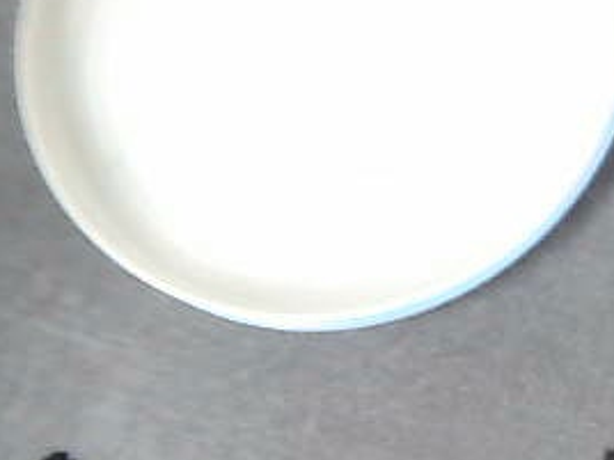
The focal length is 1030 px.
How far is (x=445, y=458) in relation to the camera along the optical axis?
0.321 metres

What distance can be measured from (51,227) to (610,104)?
201 mm

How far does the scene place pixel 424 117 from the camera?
0.349m

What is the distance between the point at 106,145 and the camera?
0.371m

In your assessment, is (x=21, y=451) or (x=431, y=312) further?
(x=21, y=451)

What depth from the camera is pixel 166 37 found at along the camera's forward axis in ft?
1.246

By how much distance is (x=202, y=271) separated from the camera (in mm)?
347

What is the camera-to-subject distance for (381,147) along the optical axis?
351mm

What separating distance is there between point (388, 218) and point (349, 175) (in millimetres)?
21

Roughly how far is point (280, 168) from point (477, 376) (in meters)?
0.098

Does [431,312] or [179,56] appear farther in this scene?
[179,56]

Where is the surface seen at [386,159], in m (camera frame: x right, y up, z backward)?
(0.027, 0.024, -0.349)

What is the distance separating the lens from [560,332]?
0.323m

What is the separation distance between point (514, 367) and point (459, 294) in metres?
0.029

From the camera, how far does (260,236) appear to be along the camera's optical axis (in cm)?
35.2

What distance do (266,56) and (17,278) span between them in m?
0.121

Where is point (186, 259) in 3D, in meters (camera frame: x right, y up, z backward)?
(-0.041, -0.010, -0.349)

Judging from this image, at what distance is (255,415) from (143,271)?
60 mm

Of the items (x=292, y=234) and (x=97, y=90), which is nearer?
(x=292, y=234)

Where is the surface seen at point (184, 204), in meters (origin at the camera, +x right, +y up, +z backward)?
(-0.043, 0.009, -0.360)

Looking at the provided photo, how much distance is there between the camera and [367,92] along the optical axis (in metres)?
0.357
